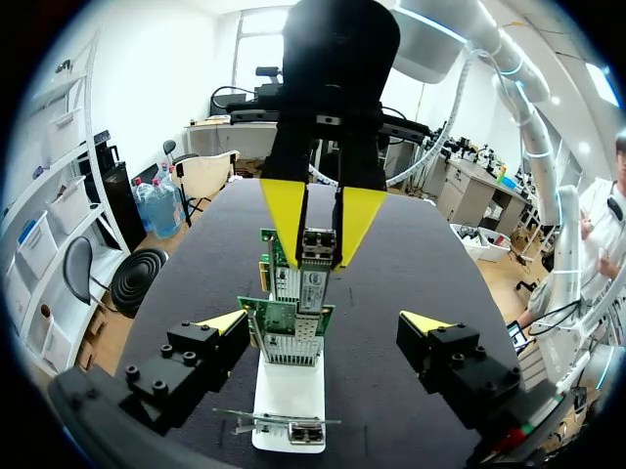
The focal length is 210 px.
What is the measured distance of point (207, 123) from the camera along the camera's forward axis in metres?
1.94

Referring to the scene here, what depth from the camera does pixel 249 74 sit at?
2.14 metres

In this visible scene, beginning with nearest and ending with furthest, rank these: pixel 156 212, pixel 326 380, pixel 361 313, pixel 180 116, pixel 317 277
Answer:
pixel 317 277, pixel 326 380, pixel 361 313, pixel 156 212, pixel 180 116

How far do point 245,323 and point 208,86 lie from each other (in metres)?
3.39

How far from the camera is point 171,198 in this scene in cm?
131.0

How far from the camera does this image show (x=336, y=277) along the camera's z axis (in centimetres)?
34.7

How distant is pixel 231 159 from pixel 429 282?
1361 millimetres

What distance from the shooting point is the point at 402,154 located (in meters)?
2.54

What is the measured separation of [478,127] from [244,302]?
3.46 m

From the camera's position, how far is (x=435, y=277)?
370 mm

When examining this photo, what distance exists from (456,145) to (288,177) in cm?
217.0

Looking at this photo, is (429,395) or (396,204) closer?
(429,395)

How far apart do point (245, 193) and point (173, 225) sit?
136.9 centimetres

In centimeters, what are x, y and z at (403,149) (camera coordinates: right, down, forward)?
(111.4, -122.8, 249.4)

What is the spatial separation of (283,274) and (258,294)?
114 mm

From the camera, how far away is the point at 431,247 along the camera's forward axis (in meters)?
0.45

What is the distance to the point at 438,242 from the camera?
467 millimetres

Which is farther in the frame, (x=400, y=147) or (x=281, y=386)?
(x=400, y=147)

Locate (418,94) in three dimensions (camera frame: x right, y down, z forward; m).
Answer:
(1.335, -2.024, 2.118)

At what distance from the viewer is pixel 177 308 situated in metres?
0.25

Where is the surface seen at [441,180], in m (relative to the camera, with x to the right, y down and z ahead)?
(1.320, -0.652, 1.944)

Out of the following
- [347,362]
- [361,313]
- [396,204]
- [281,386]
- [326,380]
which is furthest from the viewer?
[396,204]
